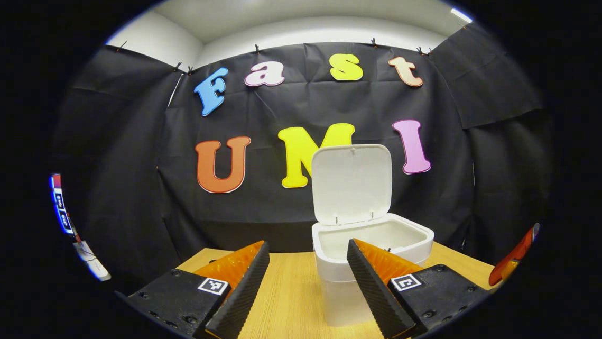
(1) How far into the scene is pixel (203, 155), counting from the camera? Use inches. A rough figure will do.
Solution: roughly 28 inches
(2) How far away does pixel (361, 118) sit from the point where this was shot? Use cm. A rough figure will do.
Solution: roughly 70 centimetres
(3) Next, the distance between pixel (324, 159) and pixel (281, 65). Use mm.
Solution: roughly 772 millimetres
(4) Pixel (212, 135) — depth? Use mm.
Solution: roughly 718 millimetres
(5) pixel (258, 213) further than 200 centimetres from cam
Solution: no
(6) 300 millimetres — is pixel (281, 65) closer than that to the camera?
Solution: no
